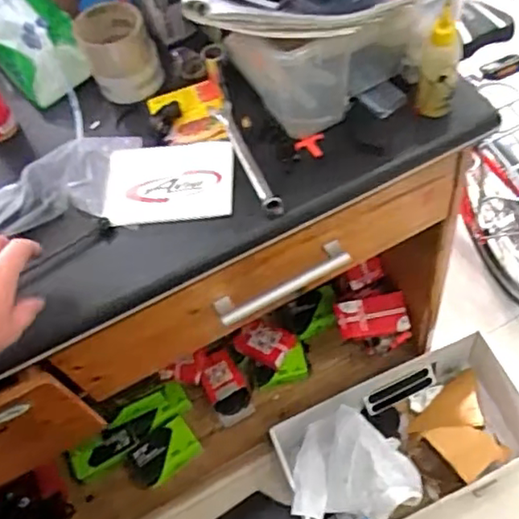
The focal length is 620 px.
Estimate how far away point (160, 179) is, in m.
0.703
